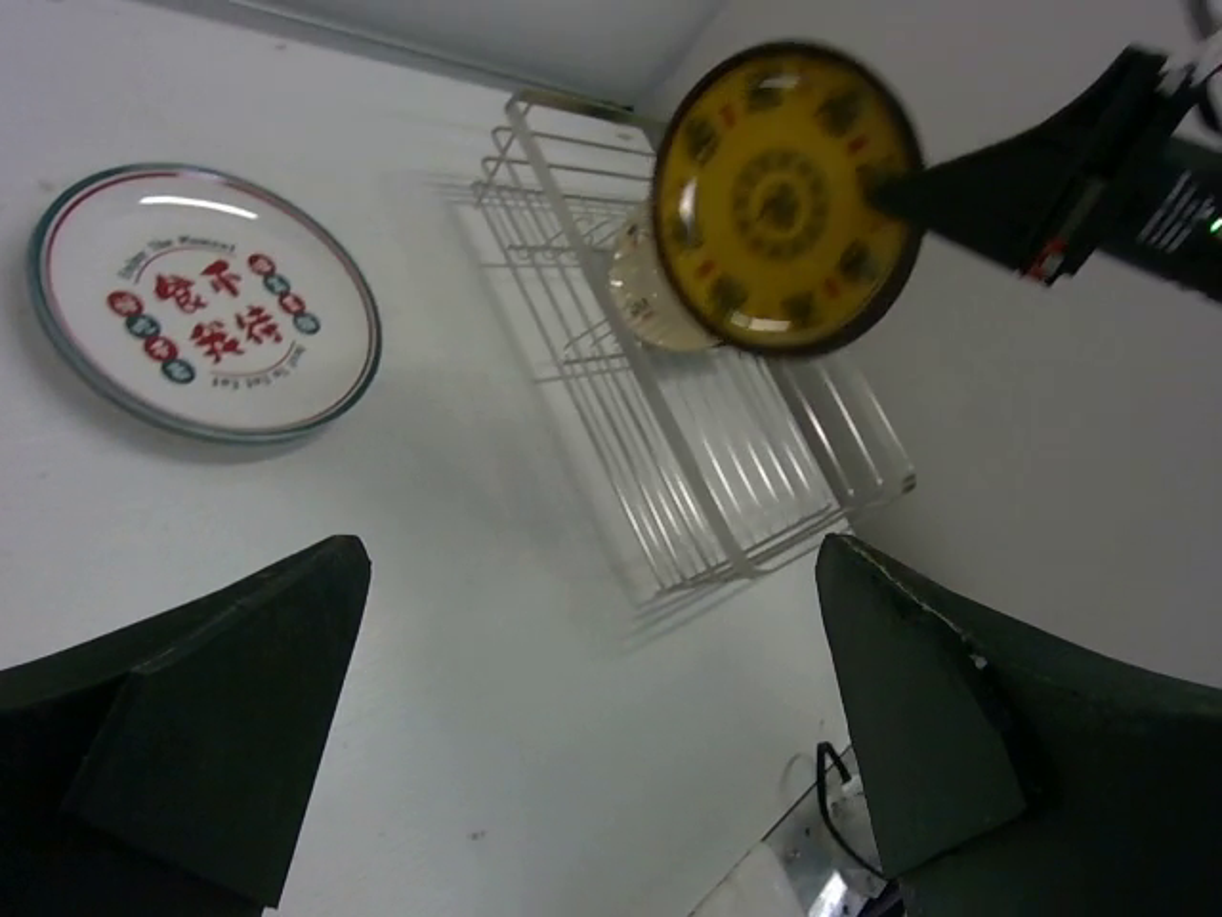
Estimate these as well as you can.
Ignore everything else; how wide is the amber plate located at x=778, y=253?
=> 10.4 centimetres
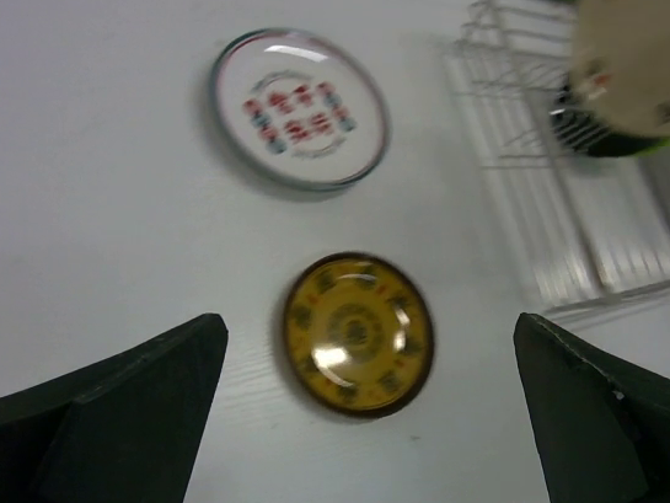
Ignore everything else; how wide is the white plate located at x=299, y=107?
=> 17.2 centimetres
